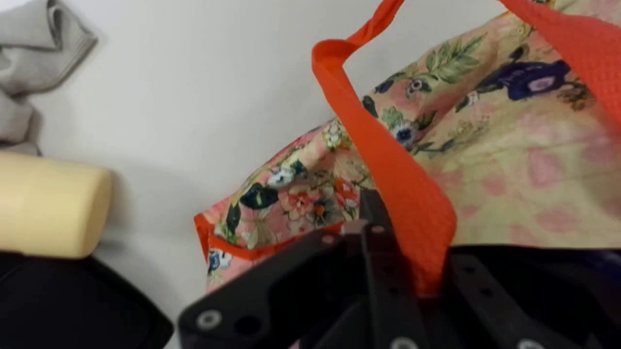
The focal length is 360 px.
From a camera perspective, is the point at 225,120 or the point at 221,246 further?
the point at 225,120

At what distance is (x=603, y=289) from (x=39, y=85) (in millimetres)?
413

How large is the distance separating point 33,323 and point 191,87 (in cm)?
28.0

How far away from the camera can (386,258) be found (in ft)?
0.335

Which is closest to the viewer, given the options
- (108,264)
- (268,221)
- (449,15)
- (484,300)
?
(484,300)

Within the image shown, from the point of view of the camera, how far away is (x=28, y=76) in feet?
1.037

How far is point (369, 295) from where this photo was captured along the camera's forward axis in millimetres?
88

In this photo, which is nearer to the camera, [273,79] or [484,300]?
[484,300]

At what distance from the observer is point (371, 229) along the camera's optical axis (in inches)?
4.99

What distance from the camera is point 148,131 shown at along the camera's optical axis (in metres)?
0.355

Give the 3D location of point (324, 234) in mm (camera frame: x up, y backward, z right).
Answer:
(-20, -122, 4)

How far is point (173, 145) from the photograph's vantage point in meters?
0.362

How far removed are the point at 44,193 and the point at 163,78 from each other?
14.5cm

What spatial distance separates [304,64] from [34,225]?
0.270 metres

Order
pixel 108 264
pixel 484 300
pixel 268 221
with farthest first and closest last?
pixel 108 264 > pixel 268 221 > pixel 484 300

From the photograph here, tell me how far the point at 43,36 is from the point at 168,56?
100mm

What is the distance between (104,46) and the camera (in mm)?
323

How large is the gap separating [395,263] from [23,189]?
345mm

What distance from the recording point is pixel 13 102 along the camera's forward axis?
32.7 cm

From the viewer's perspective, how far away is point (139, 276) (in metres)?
0.424

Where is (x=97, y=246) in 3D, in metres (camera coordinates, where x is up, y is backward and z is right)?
(-0.081, -0.406, -0.246)

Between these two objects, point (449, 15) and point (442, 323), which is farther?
point (449, 15)

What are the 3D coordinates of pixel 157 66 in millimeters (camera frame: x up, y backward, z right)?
(102, -332, -144)
